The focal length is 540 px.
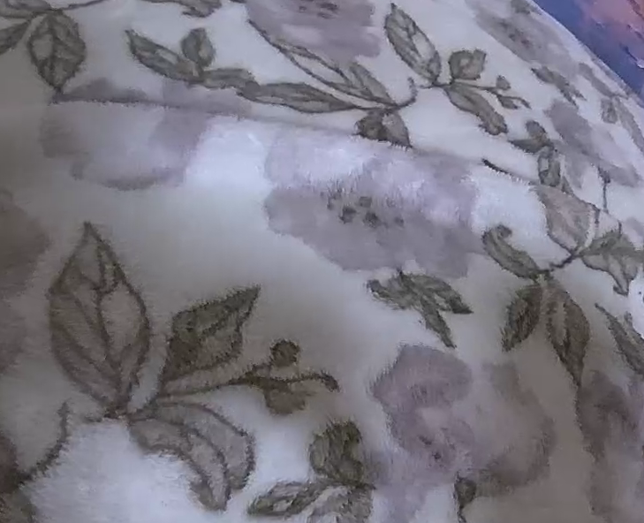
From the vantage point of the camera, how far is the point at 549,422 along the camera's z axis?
0.172m

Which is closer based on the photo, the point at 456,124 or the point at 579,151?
the point at 456,124

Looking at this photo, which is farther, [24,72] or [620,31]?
[620,31]

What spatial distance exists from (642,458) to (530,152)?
137 millimetres

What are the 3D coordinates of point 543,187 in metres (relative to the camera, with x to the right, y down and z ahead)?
(0.087, -0.032, 0.202)

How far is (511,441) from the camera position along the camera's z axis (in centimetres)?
16.3

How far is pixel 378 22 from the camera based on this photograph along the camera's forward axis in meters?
0.232

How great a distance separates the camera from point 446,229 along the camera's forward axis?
18.8 centimetres

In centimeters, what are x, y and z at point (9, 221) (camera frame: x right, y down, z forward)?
(-8.4, -1.5, 13.1)

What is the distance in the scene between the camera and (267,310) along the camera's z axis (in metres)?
0.149

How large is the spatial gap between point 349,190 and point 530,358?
0.084 metres

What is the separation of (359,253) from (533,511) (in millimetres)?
101

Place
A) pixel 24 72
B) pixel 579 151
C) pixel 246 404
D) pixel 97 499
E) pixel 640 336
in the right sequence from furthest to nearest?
pixel 579 151
pixel 640 336
pixel 24 72
pixel 246 404
pixel 97 499

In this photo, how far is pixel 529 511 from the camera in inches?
6.10

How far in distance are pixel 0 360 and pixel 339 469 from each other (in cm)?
9.3

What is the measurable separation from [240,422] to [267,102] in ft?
0.361

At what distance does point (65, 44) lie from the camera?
16.7 centimetres

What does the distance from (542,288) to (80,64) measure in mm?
182

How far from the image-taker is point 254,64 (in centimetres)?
19.1

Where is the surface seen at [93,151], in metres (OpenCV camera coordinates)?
(-0.064, -0.034, 0.145)

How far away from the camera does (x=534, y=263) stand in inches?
7.80

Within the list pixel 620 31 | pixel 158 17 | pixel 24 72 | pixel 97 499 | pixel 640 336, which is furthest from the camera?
pixel 620 31

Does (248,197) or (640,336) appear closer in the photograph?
(248,197)
